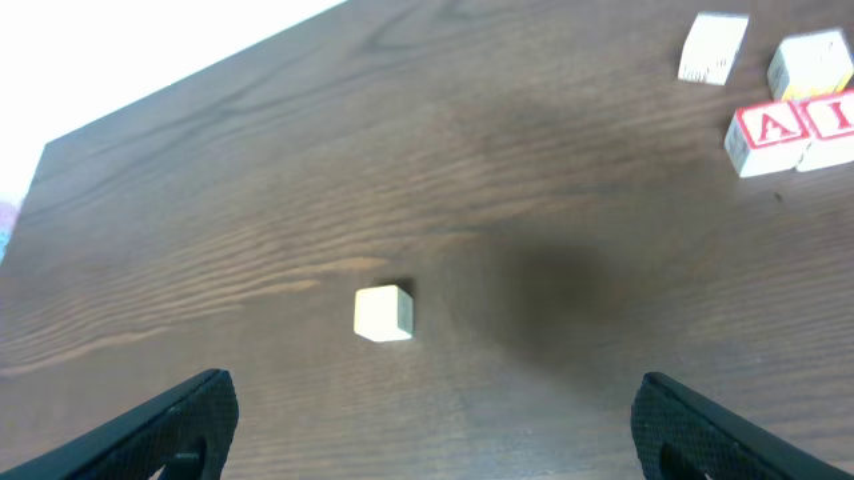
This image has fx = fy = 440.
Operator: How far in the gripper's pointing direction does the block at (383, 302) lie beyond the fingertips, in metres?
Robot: 0.170 m or so.
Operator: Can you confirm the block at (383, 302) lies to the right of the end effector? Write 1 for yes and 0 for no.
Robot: 0
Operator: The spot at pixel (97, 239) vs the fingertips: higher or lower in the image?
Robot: The spot at pixel (97, 239) is higher in the image.
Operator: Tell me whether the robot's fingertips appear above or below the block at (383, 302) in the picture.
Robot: The robot's fingertips appear below the block at (383, 302) in the picture.
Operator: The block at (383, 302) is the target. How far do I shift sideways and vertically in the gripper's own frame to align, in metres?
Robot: Shift 0.031 m to the left and 0.091 m down.
